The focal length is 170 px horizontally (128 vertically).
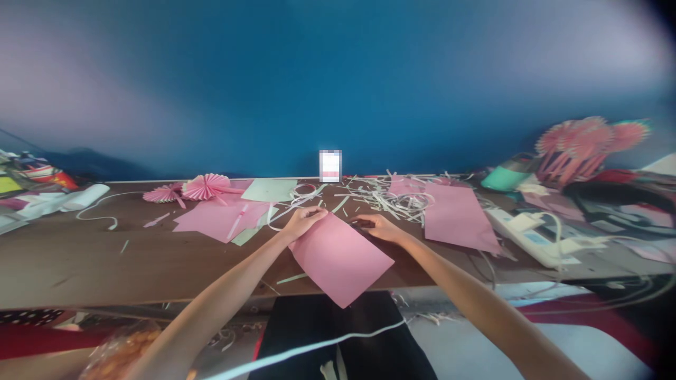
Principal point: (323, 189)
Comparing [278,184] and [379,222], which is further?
[278,184]

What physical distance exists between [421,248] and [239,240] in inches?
16.60

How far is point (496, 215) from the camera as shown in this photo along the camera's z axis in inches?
18.25

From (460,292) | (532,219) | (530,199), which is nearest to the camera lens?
(460,292)

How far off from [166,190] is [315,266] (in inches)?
25.02

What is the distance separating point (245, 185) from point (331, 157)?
1.157ft

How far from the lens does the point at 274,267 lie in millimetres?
353

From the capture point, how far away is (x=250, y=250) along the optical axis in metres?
0.391

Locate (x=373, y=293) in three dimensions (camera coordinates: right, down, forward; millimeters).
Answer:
(129, 360, 430)

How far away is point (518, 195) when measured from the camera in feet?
1.906

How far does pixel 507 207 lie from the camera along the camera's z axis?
20.87 inches

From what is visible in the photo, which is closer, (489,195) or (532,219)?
(532,219)

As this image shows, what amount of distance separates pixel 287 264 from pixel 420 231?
353 millimetres

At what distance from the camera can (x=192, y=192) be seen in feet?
1.802

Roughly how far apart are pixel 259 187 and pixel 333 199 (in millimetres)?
284

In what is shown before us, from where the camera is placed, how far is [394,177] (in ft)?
2.212

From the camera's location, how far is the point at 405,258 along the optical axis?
415 mm

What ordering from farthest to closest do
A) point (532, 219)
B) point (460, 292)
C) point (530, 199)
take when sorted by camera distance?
point (530, 199) > point (532, 219) > point (460, 292)

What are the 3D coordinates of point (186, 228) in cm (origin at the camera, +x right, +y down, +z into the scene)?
(-37.3, 13.9, 44.8)

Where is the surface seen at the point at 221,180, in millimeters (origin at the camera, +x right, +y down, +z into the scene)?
(-379, -44, 608)

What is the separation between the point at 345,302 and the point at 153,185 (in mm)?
798

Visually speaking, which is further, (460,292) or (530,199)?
(530,199)

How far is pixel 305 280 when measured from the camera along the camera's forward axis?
32.7 cm
